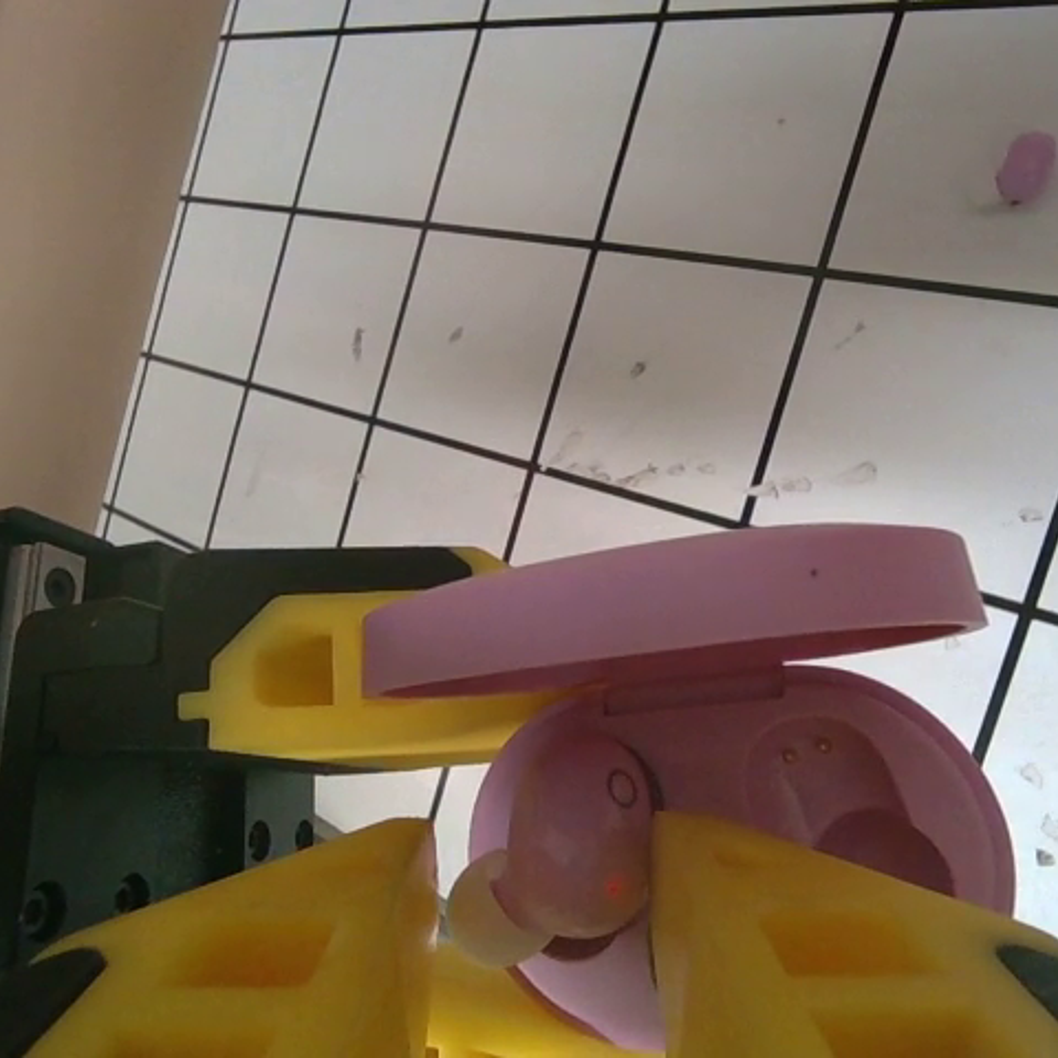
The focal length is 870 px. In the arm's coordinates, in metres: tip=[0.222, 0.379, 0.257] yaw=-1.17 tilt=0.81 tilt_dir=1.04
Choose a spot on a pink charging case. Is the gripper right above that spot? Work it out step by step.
Pink charging case: at (668, 644)
Where the gripper would land: (543, 859)
Error right in the picture ≈ 0.022 m
Error up in the picture ≈ 0.022 m
Picture right, in the arm's axes = (cos(yaw), sin(yaw)) = (cos(-1.17), sin(-1.17)) = (0.390, -0.921)
Picture up, in the arm's axes = (-sin(yaw), cos(yaw)) = (0.921, 0.390)
Move = error right × picture right + error up × picture up = 0.022 × (0.390, -0.921) + 0.022 × (0.921, 0.390) = (0.029, -0.012) m
New position = tip + move = (0.222, 0.379) + (0.029, -0.012) = (0.251, 0.367) m
Distance to move = √(0.029² + (-0.012)²) = 0.031 m
Lined up (within 0.02 m)? 0.031 ≥ 0.02, so no
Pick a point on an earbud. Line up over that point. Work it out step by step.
Earbud: at (565, 876)
Where the gripper would land: (543, 859)
Error right in the picture ≈ 0.003 m
Error up in the picture ≈ -0.001 m
Picture right, in the arm's axes = (cos(yaw), sin(yaw)) = (cos(-1.17), sin(-1.17)) = (0.390, -0.921)
Picture up, in the arm's axes = (-sin(yaw), cos(yaw)) = (0.921, 0.390)
Move = error right × picture right + error up × picture up = 0.003 × (0.390, -0.921) + (-0.001) × (0.921, 0.390) = (0.000, -0.003) m
New position = tip + move = (0.222, 0.379) + (0.000, -0.003) = (0.222, 0.376) m
Distance to move = √(0.000² + (-0.003)²) = 0.003 m
Lined up already (within 0.02 m)? 0.003 < 0.02, so yes
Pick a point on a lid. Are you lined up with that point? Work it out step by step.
Lid: at (748, 600)
Where the gripper would land: (543, 859)
Error right in the picture ≈ 0.028 m
Error up in the picture ≈ 0.025 m
Picture right, in the arm's axes = (cos(yaw), sin(yaw)) = (cos(-1.17), sin(-1.17)) = (0.390, -0.921)
Picture up, in the arm's axes = (-sin(yaw), cos(yaw)) = (0.921, 0.390)
Move = error right × picture right + error up × picture up = 0.028 × (0.390, -0.921) + 0.025 × (0.921, 0.390) = (0.034, -0.016) m
New position = tip + move = (0.222, 0.379) + (0.034, -0.016) = (0.256, 0.363) m
Distance to move = √(0.034² + (-0.016)²) = 0.038 m
Lined up (within 0.02 m)? 0.038 ≥ 0.02, so no
